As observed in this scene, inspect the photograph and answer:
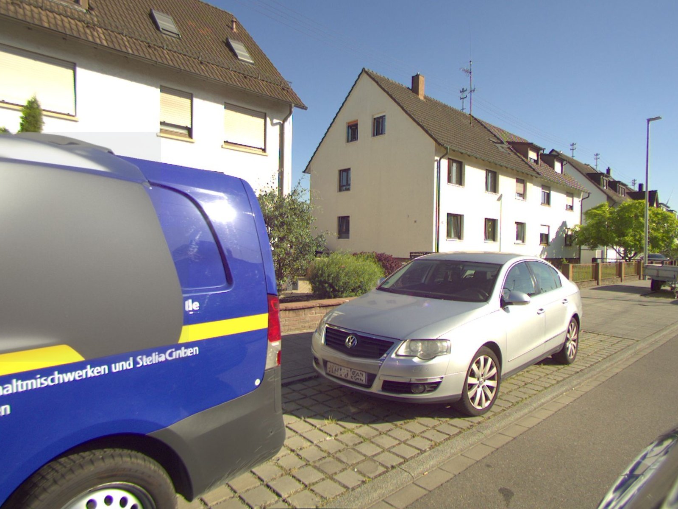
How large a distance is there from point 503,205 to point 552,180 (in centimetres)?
820

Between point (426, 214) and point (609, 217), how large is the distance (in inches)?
704

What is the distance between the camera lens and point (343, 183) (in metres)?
25.2

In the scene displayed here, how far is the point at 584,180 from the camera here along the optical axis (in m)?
35.8

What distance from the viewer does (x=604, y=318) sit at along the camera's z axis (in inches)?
381

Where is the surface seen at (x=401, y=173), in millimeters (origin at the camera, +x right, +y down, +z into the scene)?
(3217, -4006, 21881)

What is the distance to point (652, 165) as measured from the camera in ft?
80.0

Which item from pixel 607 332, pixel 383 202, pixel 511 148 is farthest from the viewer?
pixel 511 148

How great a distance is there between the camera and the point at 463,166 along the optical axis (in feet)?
74.2

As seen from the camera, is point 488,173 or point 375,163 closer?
point 375,163

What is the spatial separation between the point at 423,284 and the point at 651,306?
397 inches

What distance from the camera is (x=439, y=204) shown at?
20701mm

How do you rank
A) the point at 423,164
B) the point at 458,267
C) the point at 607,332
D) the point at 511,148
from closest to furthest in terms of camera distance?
the point at 458,267
the point at 607,332
the point at 423,164
the point at 511,148

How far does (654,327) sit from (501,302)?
634 cm

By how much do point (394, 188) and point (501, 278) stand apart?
18021 millimetres

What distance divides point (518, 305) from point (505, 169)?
23.2 metres

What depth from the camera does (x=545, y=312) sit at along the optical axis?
4974 mm

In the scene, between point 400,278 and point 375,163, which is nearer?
point 400,278

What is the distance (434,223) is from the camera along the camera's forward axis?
20621mm

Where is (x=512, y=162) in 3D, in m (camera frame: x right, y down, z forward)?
(10.13, -5.19, 25.38)

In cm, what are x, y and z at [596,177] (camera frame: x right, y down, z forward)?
(2457, -710, 4196)

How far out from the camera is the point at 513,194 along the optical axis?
86.9 ft

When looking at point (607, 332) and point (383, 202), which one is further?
point (383, 202)
